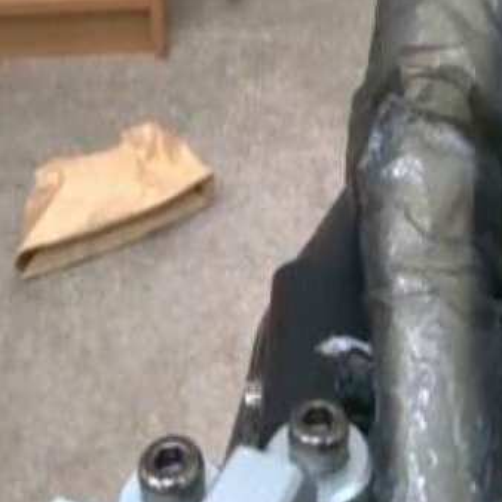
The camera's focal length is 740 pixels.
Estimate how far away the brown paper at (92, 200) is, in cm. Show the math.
Real span ≈ 17.8 cm
Edges: (22, 229), (198, 158)
Span in pixels = √((198 − 22)² + (229 − 158)²) = 190 px
Depth = focal length × real span / span in pixels = 740 × 17.8 / 190 = 69.3 cm
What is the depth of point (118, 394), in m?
0.635
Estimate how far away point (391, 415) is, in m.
0.101
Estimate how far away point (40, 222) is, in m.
0.693
